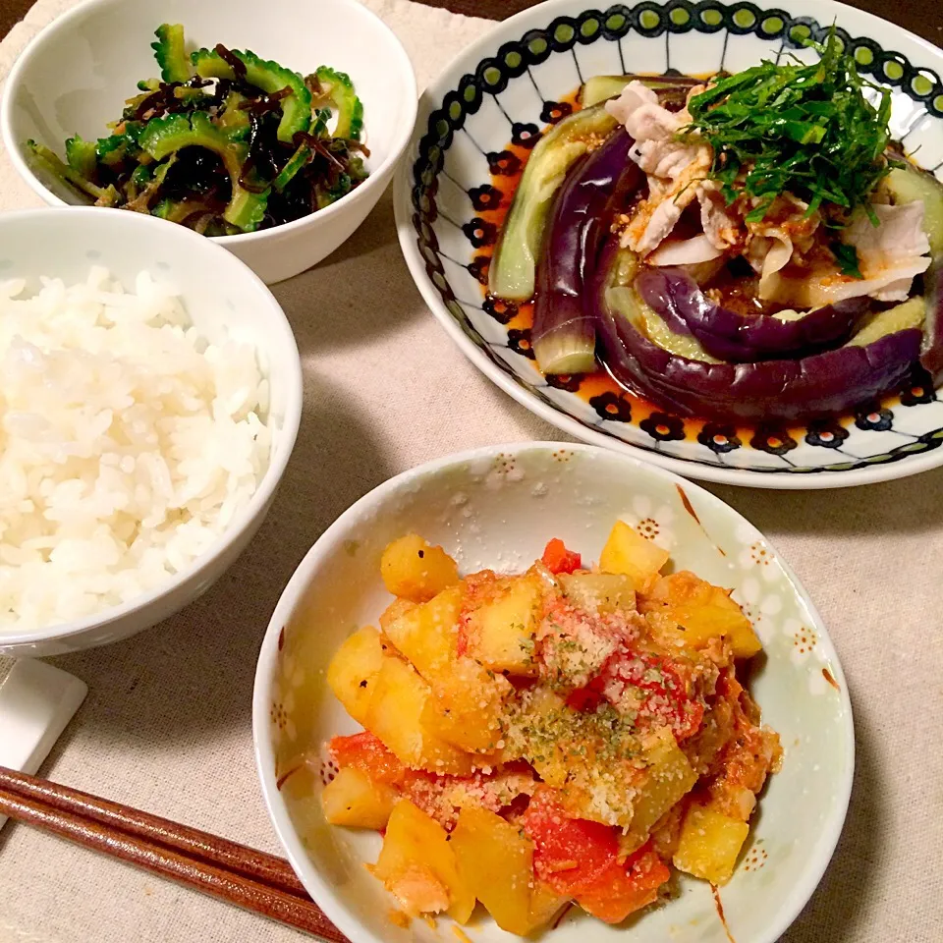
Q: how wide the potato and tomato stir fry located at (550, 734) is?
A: 10.0cm
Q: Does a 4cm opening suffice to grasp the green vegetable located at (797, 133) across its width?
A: no
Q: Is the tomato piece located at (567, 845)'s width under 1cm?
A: no
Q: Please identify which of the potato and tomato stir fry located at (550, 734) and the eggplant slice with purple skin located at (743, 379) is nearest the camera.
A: the potato and tomato stir fry
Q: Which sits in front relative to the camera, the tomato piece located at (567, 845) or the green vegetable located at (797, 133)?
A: the tomato piece
